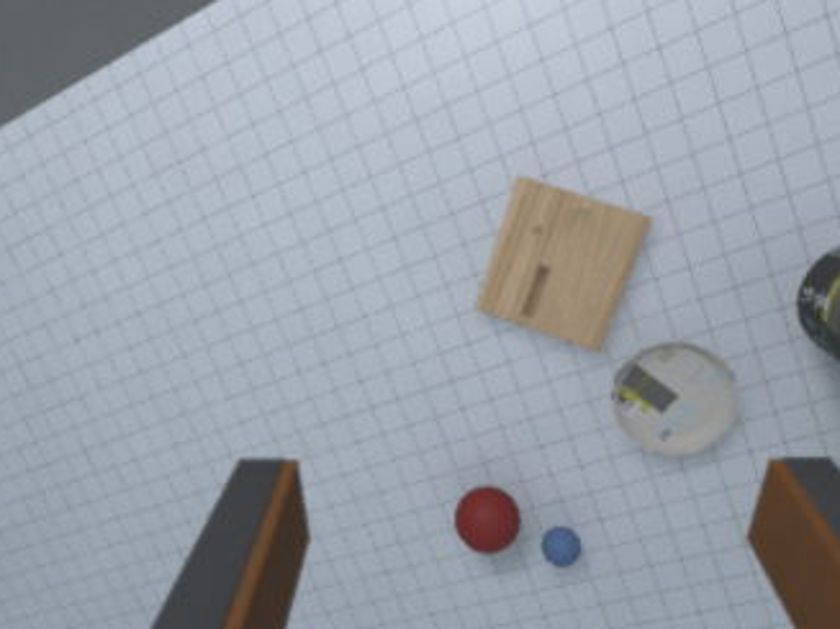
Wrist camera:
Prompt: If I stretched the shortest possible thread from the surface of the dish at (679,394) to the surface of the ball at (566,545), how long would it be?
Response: 2.9 in

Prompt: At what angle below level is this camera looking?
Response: 72°

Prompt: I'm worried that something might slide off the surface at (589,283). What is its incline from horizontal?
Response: 0°

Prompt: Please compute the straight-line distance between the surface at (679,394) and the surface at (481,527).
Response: 5.7 in

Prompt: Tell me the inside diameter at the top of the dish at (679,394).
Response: 2.7 in

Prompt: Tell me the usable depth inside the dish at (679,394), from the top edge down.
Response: 0.4 in

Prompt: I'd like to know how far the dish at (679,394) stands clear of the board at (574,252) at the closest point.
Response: 0.6 in

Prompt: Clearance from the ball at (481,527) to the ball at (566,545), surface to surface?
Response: 0.7 in

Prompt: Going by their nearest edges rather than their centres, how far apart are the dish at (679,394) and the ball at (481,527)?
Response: 3.2 in

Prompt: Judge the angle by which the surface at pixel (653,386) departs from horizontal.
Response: 0°

